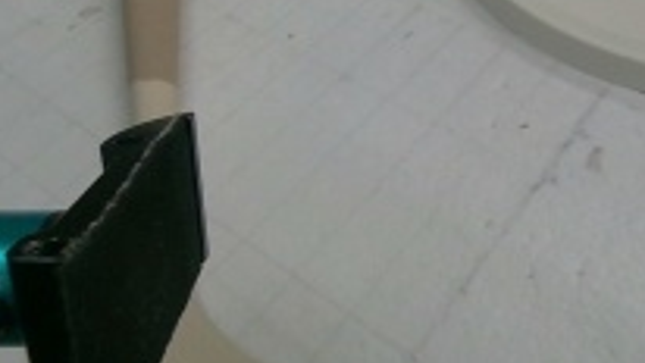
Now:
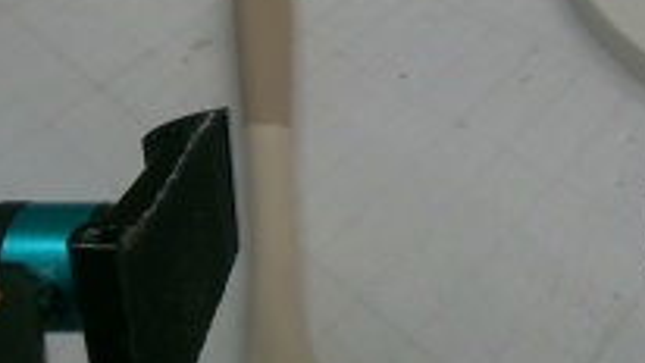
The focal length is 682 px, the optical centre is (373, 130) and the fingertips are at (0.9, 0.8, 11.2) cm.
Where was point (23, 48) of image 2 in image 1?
out of view
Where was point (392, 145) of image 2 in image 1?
[279, 98]
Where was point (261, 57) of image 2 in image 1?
[148, 20]
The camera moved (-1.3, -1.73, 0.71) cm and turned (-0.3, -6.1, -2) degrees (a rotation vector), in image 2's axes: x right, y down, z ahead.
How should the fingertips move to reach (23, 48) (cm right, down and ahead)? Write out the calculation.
Match in image 1: out of view, so can't triangulate
Estimated depth ≈ 27.7 cm
Right of the camera = (x - centre x) · depth / focal length = (23 - 373) · 27.7 / 682 = -14.2 cm
Down from the camera = (y - centre y) · depth / focal length = (48 - 130) · 27.7 / 682 = -3.3 cm
From the fingertips = (right, down, depth) - fingertips = (-14.2, -3.3, 27.7) - (0.9, 0.8, 11.2) = (-15.1, -4.1, 16.5) cm
Between the fingers? no
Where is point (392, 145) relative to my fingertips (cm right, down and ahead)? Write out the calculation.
Match in image 1: (279, 98)
Lens distortion: small
Without the rotation = (279, 98) rotated by (0.3, 6.1, 2) degrees = (353, 93)
Disparity in y = 93 - 145 = -52 px
Pixels from centre = 93 - 130 = -37 px
Depth = (focal length · move down - pixels from centre · move ahead) / disparity = (682 · (-1.73) - (-37) · 0.71) / (-52) = (-1179.86 - (-26.27)) / (-52) = -1153.59 / (-52) = 22.2 cm
Right of the camera = (x - centre x) · depth / focal length = (392 - 373) · 22.2 / 682 = 0.6 cm
Down from the camera = (y - centre y) · depth / focal length = (145 - 130) · 22.2 / 682 = 0.5 cm
From the fingertips = (right, down, depth) - fingertips = (0.6, 0.5, 22.2) - (0.9, 0.8, 11.2) = (-0.3, -0.3, 11.0) cm
Between the fingers? no
